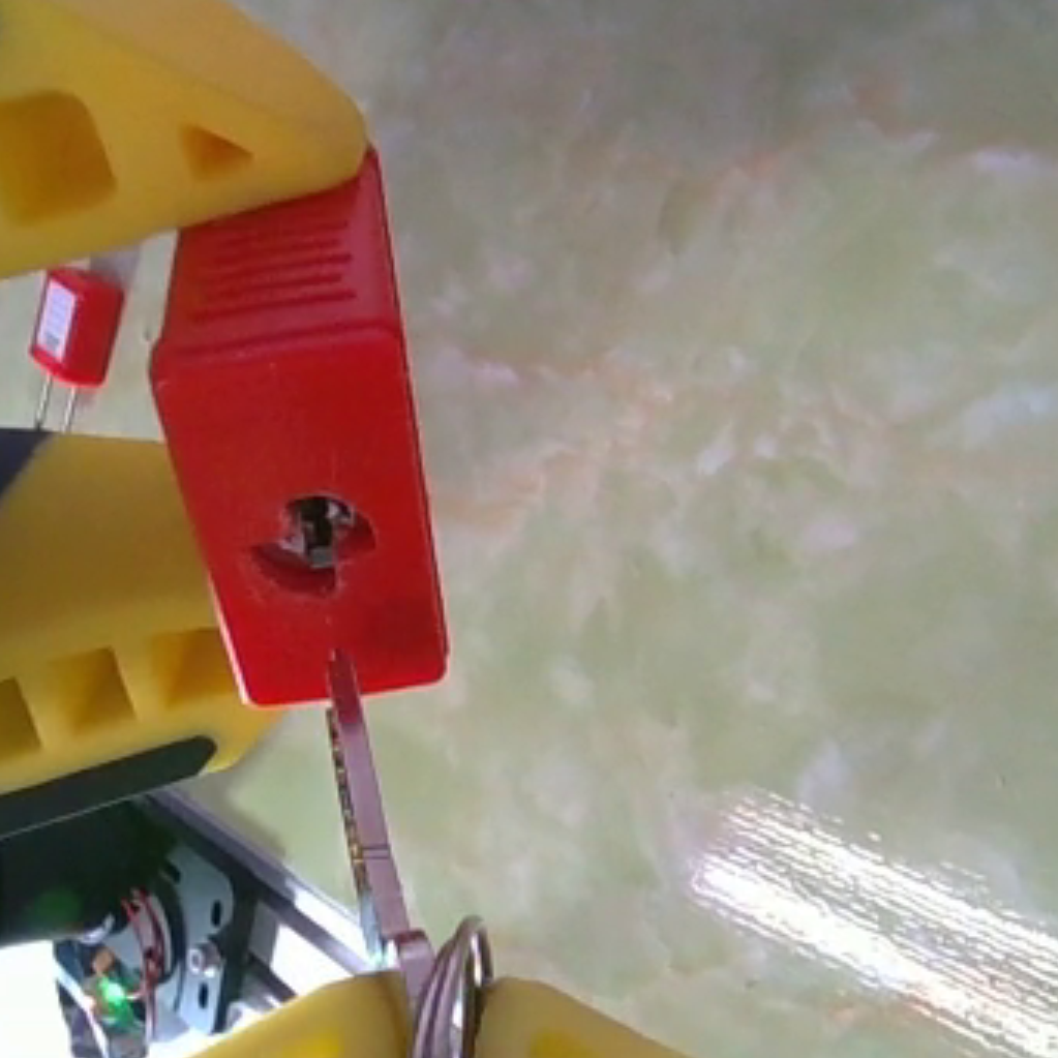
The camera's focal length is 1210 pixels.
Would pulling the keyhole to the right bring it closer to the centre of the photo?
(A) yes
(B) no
(A)
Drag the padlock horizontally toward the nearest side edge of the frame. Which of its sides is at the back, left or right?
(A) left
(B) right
(B)
